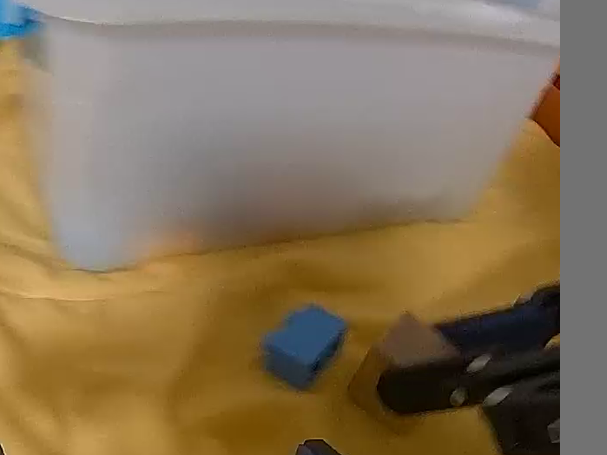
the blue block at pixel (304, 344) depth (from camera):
249 millimetres.
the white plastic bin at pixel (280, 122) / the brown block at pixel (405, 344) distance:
97 millimetres.
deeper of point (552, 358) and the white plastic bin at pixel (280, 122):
The white plastic bin at pixel (280, 122).
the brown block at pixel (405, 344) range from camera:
241 millimetres.
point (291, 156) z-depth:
268 millimetres.
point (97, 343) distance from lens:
236 millimetres.
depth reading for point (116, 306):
253 millimetres.
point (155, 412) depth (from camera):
218 millimetres.
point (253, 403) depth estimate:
235 millimetres.
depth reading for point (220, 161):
252 millimetres.
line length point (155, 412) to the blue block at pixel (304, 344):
64 millimetres.
